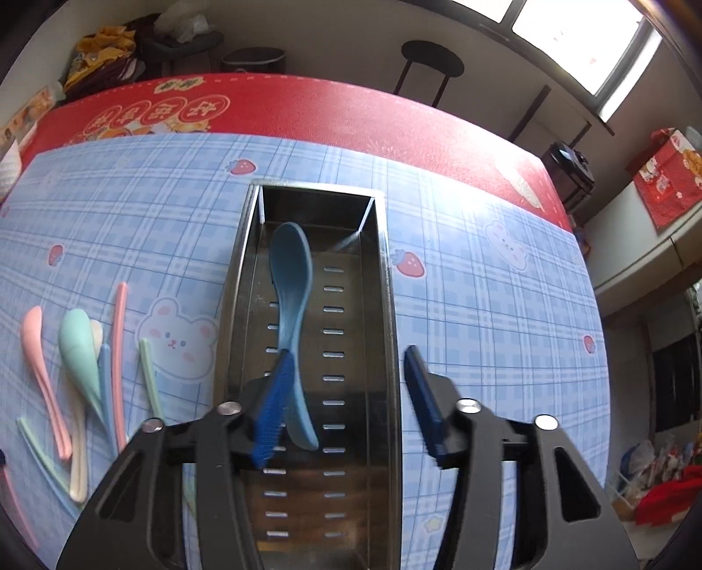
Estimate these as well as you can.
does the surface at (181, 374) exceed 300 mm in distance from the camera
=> no
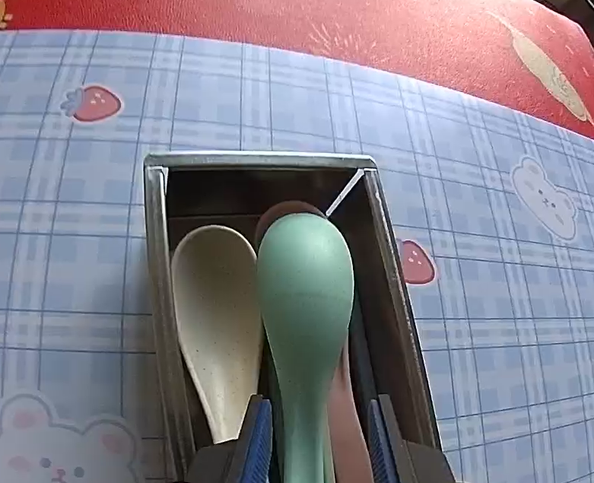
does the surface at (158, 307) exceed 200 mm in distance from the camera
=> no
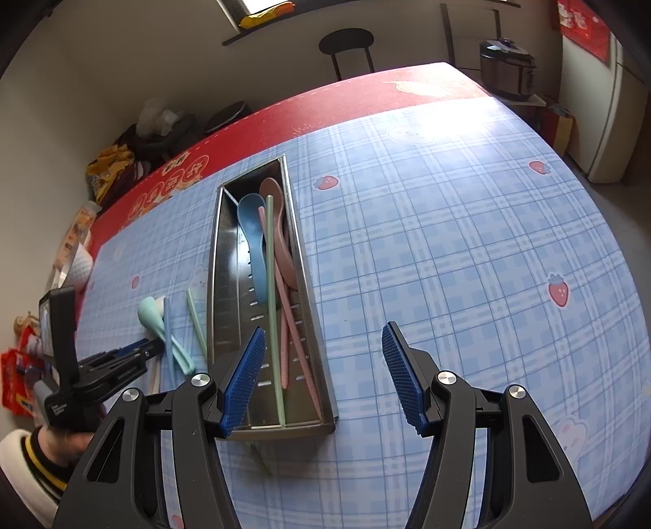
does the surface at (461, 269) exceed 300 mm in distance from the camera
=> no
